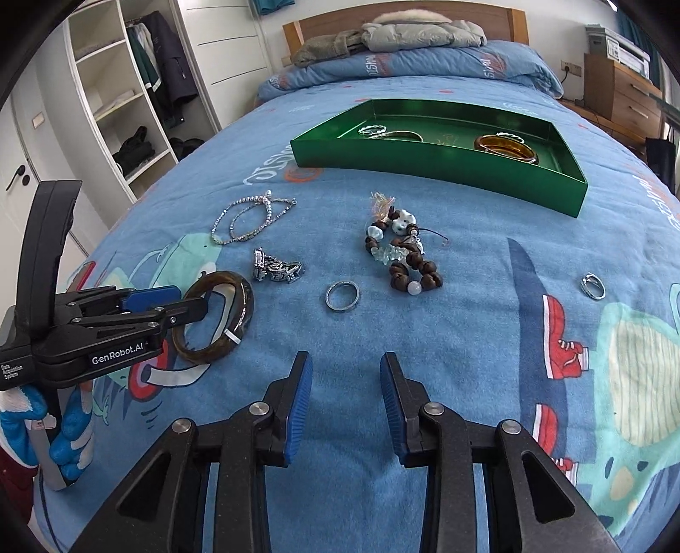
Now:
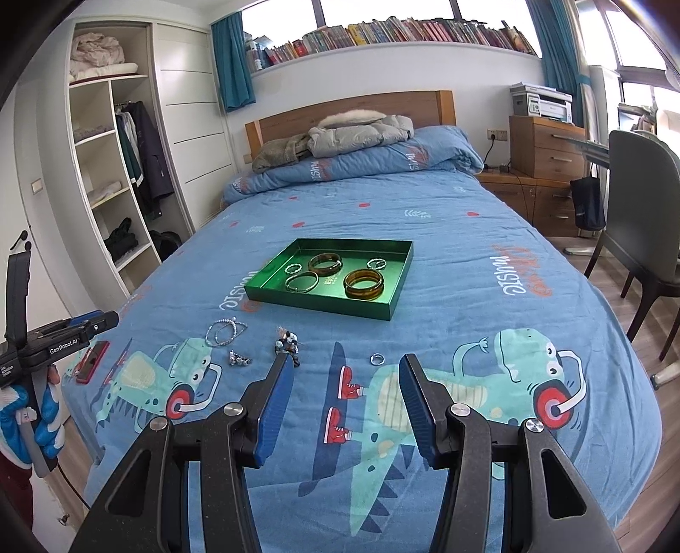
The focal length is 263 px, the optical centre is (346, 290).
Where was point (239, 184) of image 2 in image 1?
[276, 79]
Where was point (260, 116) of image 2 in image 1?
[301, 17]
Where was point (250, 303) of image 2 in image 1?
[301, 171]
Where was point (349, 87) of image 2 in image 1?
out of view
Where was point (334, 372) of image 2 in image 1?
[530, 310]
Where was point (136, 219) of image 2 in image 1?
[152, 126]
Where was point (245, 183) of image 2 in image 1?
[284, 78]
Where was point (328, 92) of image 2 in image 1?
out of view
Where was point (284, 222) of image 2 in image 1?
[341, 100]
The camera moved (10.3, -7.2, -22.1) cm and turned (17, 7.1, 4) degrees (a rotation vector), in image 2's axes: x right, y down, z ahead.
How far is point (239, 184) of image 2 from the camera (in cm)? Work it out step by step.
In image 1: (276, 79)
Lens distortion: too large to triangulate
Depth by eye ≈ 145.4 cm
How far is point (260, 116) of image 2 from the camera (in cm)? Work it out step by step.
In image 1: (301, 17)
Lens distortion: too large to triangulate
Depth by eye ≈ 166.5 cm
